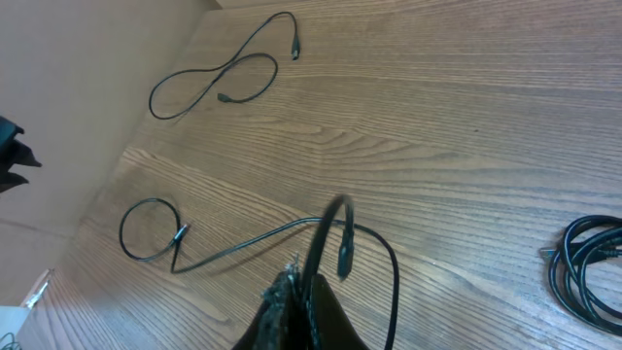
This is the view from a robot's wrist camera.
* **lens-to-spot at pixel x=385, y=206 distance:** 363mm
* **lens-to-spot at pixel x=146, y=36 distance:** 695mm
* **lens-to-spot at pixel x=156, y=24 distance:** 706mm
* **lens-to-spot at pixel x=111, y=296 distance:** 526mm
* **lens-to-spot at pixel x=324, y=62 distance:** 503mm
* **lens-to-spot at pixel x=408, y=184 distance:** 360mm
